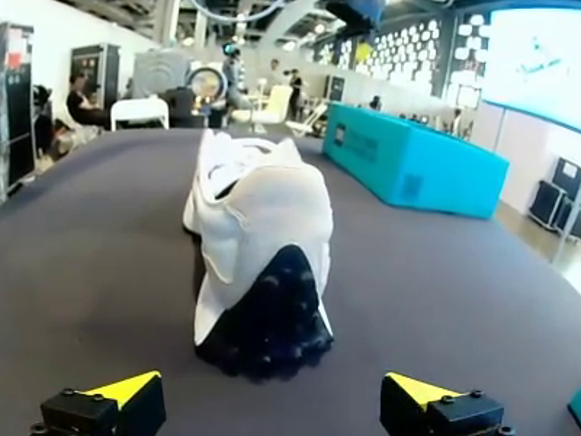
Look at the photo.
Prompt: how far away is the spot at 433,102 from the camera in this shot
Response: 225.9 inches

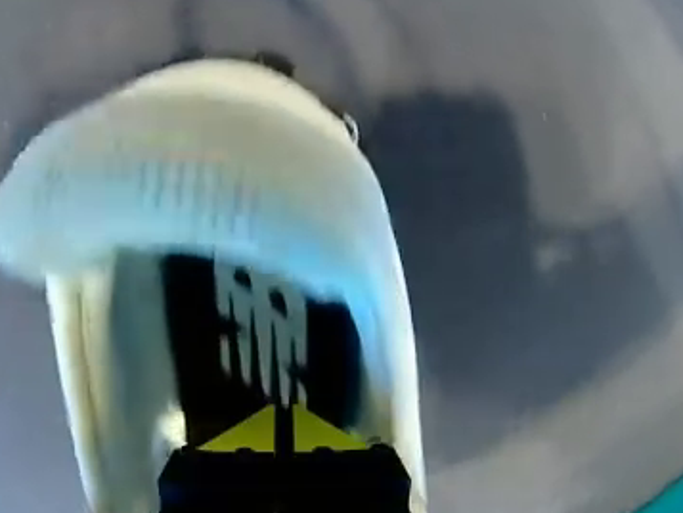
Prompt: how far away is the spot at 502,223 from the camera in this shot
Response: 6.7 inches

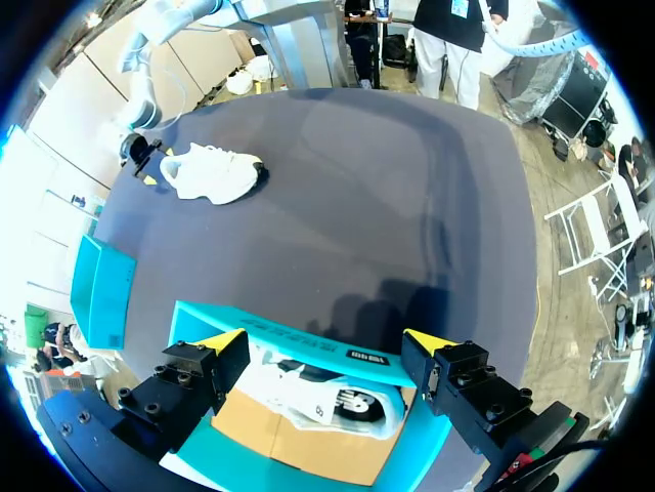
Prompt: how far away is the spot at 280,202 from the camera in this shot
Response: 16.6 inches

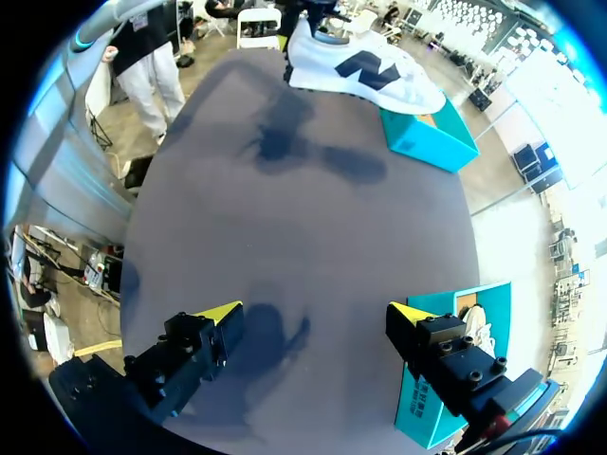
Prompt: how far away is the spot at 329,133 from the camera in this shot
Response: 19.3 inches

